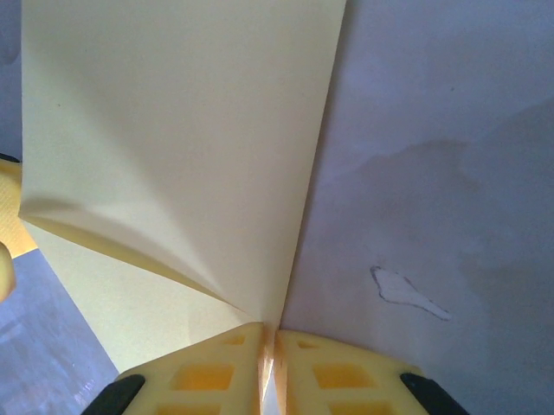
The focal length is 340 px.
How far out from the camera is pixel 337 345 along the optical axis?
0.076 m

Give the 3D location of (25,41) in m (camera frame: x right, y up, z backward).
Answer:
(-0.091, 0.061, -0.121)

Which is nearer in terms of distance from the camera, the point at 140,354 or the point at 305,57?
the point at 305,57

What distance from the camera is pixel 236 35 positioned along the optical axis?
0.074 meters

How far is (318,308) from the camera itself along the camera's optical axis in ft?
0.268

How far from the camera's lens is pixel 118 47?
0.094 m

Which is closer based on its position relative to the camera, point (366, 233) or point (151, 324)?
point (366, 233)

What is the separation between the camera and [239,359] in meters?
0.070

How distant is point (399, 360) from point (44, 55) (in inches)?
5.59

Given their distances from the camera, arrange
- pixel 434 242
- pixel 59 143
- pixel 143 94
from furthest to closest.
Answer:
1. pixel 59 143
2. pixel 143 94
3. pixel 434 242

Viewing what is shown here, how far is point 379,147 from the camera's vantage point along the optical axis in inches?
2.55

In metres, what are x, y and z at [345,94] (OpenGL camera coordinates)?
(0.013, 0.023, -0.066)

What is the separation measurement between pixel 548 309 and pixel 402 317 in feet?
0.081

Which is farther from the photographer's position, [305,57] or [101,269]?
[101,269]

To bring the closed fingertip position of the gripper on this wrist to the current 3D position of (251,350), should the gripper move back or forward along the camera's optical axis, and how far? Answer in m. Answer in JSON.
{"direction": "back", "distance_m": 0.021}

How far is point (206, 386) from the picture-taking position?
71mm

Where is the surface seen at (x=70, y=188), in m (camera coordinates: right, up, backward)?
(-0.072, 0.008, -0.118)

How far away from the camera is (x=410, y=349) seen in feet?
0.234

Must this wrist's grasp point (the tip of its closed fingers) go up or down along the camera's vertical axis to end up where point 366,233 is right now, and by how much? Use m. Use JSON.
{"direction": "up", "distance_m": 0.031}

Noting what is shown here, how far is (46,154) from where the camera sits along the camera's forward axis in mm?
121

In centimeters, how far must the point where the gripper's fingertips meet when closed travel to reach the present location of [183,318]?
3.4

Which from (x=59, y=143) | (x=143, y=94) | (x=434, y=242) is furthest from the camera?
(x=59, y=143)

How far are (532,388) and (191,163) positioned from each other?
0.087m

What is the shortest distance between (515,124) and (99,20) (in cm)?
10.6

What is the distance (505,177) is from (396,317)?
0.035m

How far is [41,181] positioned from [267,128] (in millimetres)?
96

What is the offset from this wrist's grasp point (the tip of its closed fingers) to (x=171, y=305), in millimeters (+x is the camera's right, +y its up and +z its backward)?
(-34, 5, -16)
